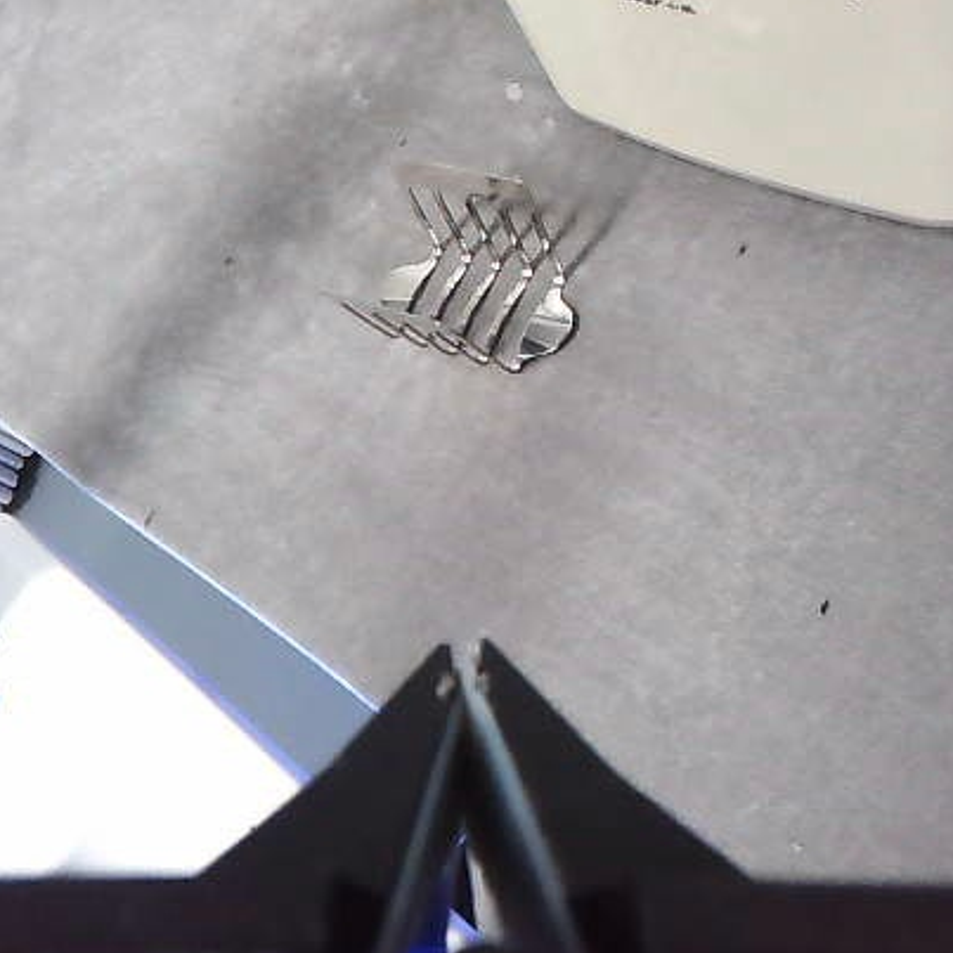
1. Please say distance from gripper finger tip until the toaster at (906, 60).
0.301 m.
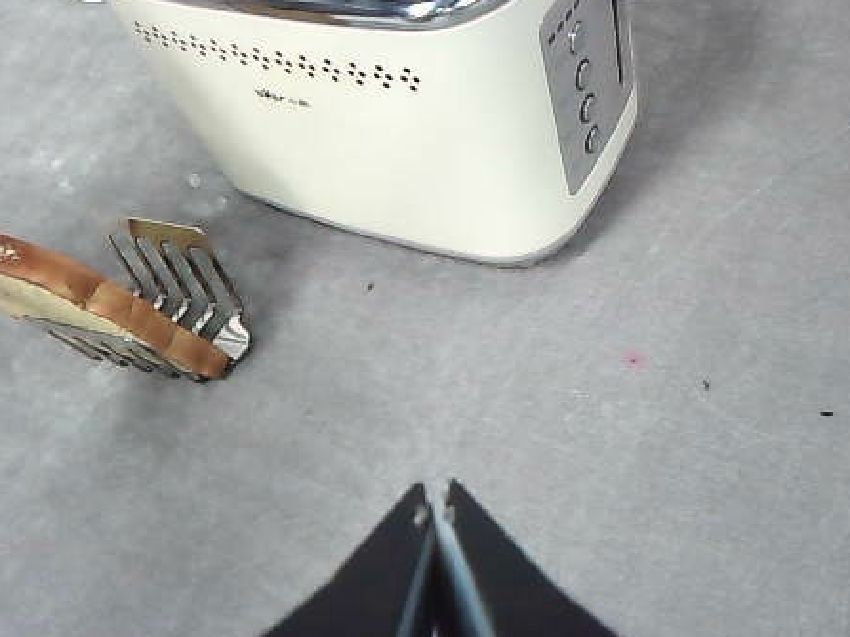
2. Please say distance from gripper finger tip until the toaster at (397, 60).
0.270 m.
